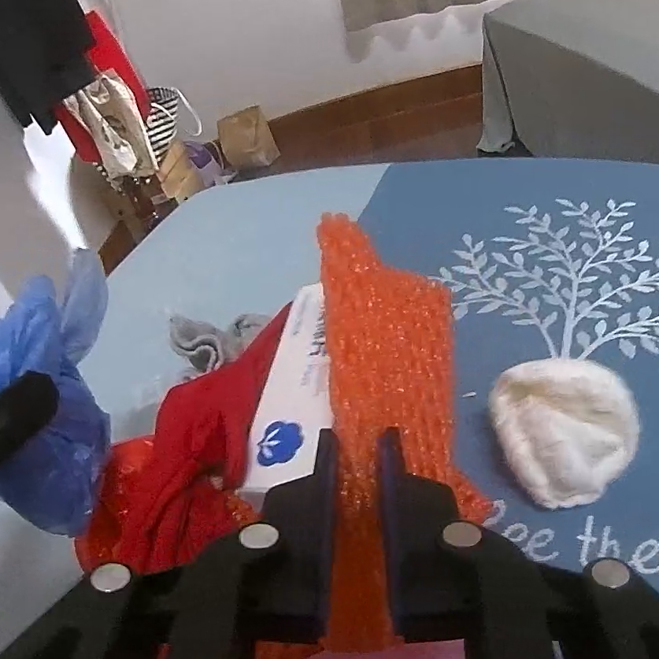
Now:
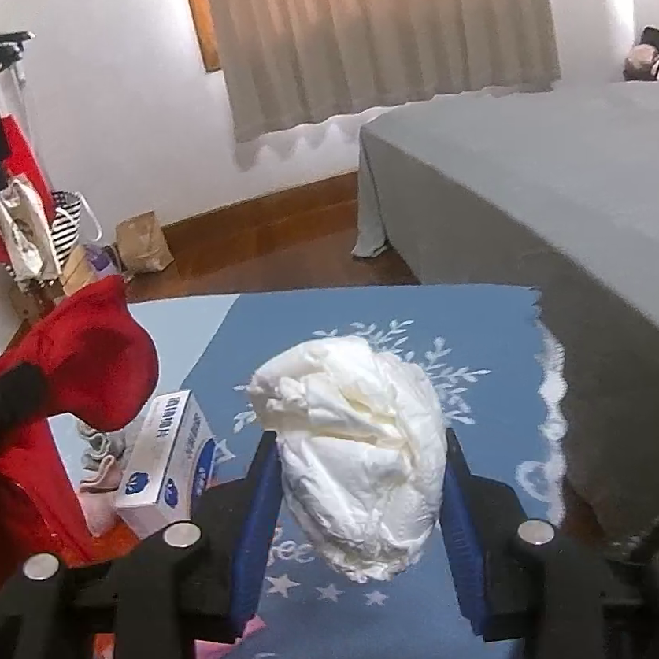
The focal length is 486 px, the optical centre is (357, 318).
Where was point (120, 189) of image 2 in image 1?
[220, 83]
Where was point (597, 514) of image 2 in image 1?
out of view
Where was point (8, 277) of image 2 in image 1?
[99, 177]
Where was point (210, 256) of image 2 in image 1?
[320, 149]
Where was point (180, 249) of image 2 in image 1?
[288, 144]
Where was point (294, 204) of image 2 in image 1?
[409, 96]
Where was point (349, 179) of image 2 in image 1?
[469, 73]
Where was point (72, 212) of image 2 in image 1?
[168, 107]
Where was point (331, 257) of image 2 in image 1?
[453, 151]
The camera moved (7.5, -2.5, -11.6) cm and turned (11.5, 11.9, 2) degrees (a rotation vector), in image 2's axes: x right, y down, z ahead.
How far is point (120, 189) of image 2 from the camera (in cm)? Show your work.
In image 1: (220, 83)
Lens distortion: too large to triangulate
Estimated depth ~ 202.7 cm
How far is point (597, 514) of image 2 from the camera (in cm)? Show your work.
In image 1: out of view, so can't triangulate
Estimated depth ~ 68.3 cm
